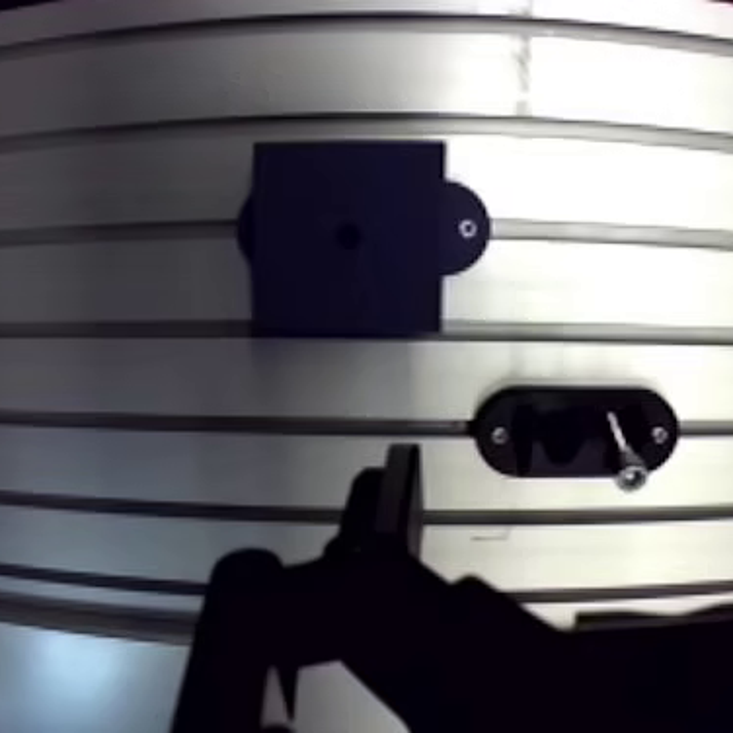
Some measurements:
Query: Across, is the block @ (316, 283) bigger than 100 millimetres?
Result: no
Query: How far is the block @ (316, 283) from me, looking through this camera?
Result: Somewhere near 11.2 inches.
